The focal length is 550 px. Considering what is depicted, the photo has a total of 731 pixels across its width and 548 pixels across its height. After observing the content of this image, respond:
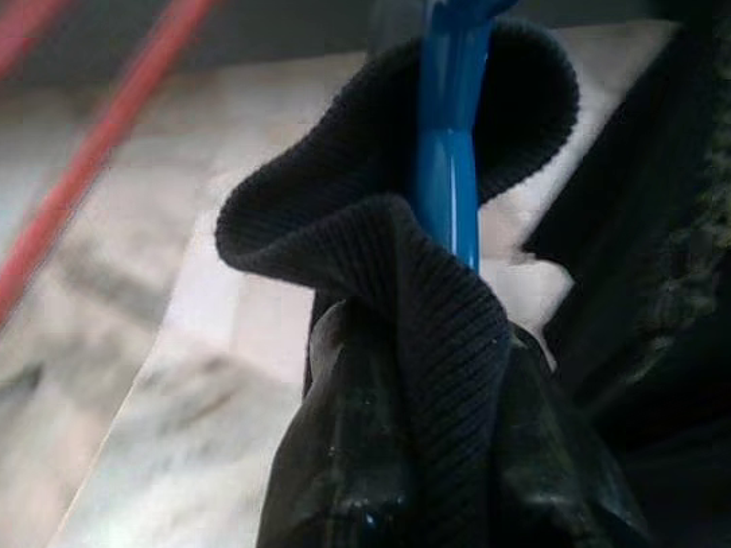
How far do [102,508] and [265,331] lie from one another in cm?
31.2

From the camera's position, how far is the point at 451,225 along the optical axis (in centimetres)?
7.9

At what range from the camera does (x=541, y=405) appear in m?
0.060

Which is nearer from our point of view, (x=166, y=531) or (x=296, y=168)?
(x=296, y=168)

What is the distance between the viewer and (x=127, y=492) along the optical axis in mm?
712

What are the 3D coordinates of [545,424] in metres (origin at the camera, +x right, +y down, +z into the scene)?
(0.019, 0.016, 0.058)

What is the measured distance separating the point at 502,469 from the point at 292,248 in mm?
44

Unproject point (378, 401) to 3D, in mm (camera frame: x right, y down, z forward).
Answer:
(1, 14, 60)

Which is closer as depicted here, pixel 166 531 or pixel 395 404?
pixel 395 404

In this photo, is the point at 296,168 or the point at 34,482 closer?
the point at 296,168

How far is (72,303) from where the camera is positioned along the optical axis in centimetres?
85.2

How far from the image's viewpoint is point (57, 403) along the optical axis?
776 millimetres

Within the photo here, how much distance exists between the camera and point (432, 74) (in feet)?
0.265

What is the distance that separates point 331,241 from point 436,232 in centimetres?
1.5

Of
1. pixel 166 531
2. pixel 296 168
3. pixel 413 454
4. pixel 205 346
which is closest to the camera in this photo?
pixel 413 454

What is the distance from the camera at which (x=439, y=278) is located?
0.064m

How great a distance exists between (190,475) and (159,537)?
79 mm

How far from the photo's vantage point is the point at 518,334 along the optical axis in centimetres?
7.5

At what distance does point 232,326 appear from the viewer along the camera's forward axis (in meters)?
0.836

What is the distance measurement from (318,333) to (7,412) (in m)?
0.868

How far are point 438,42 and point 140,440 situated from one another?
785 millimetres

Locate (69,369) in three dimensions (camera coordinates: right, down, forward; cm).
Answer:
(-43.4, 14.0, 80.0)

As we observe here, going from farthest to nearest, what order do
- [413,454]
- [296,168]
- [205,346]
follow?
[205,346], [296,168], [413,454]
